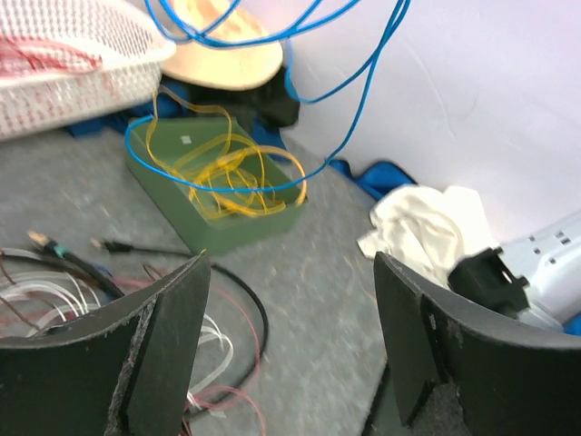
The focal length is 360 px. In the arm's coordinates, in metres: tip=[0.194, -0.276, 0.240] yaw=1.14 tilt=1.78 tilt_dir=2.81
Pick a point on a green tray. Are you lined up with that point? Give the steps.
Green tray: at (176, 136)
Going straight down, the gripper lands: below the image
Error right in the image: about -0.115 m
Error up in the image: about 0.381 m
Image right, in the arm's axes = (cos(yaw), sin(yaw)) = (cos(1.14), sin(1.14)) = (0.418, 0.909)
Image up, in the arm's axes = (-sin(yaw), cos(yaw)) = (-0.909, 0.418)
Move = error right * image right + error up * image up = -0.115 * (0.418, 0.909) + 0.381 * (-0.909, 0.418) = (-0.394, 0.055) m
New position = tip + move = (0.194, -0.276) + (-0.394, 0.055) = (-0.200, -0.221) m
Length of the move = sqrt((-0.394)^2 + 0.055^2) = 0.398 m
Lined up (within 0.02 m)? 0.398 >= 0.02, so no
